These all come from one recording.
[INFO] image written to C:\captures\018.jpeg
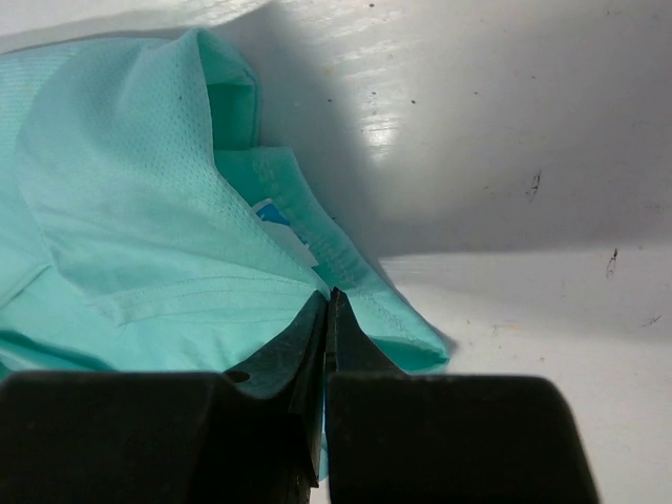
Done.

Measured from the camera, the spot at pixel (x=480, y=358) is 18 cm away.
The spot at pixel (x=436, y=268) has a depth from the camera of 15 cm.
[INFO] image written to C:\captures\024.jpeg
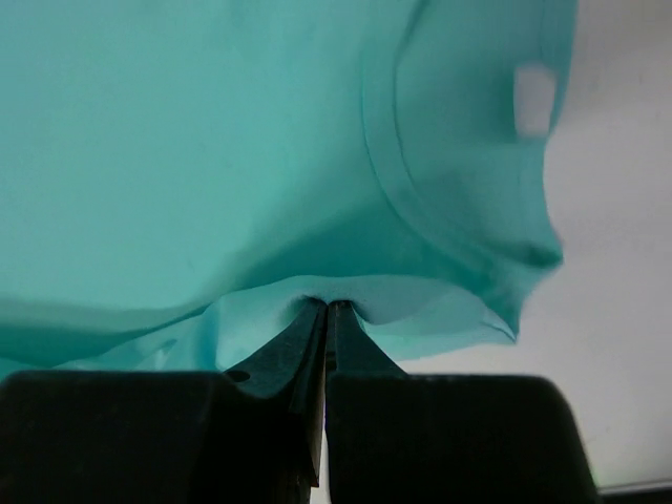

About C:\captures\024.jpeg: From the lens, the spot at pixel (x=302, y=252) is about 22 cm away.
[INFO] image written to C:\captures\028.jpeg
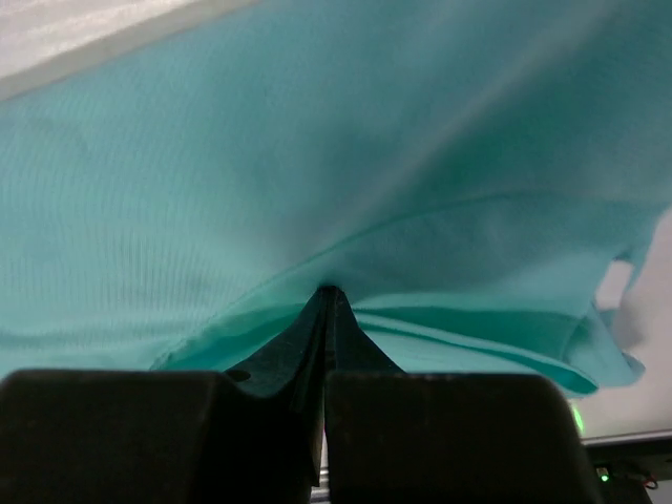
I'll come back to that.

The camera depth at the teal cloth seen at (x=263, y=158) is 11 cm.
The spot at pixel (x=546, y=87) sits 11 cm from the camera.
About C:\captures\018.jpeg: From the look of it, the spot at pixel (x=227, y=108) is 13 cm from the camera.
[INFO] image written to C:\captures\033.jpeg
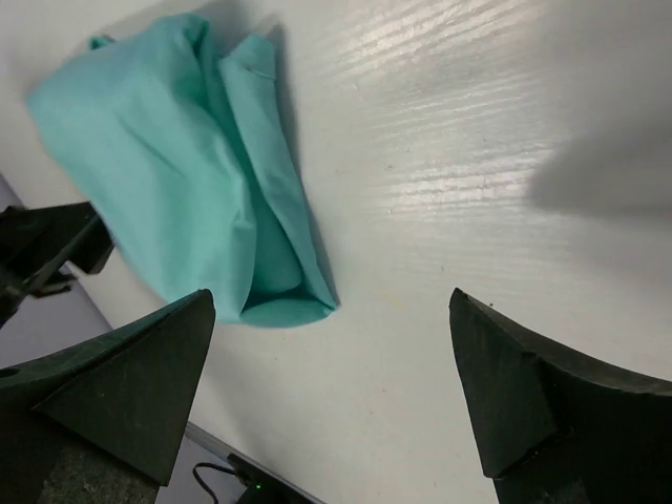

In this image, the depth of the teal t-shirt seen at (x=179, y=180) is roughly 24 cm.
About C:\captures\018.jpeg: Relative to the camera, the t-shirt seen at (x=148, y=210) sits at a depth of 15 cm.
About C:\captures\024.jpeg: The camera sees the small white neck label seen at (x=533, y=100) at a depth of 19 cm.
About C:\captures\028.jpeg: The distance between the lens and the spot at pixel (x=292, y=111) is 11 cm.
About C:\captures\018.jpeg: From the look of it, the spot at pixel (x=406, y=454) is 3 cm from the camera.
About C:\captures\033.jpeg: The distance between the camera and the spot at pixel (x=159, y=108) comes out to 21 cm.
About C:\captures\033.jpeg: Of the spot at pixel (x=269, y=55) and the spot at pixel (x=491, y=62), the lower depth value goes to the spot at pixel (x=491, y=62).
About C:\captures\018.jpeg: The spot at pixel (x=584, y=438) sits 19 cm from the camera.
